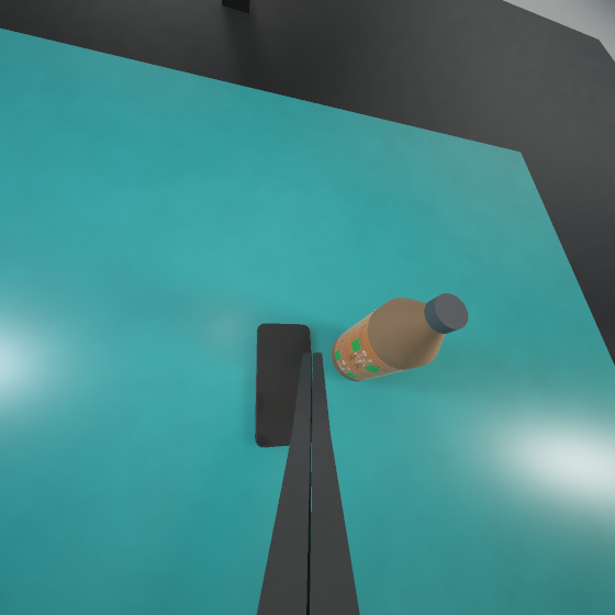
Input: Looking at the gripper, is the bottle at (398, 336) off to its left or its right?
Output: right
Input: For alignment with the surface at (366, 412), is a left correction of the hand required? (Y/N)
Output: N
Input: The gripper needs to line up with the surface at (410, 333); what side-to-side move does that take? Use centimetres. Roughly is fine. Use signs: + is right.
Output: 8
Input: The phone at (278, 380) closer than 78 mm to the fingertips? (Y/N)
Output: N
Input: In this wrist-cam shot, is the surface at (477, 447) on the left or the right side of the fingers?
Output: right
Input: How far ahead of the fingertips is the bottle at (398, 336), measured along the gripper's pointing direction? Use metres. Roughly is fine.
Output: 0.07
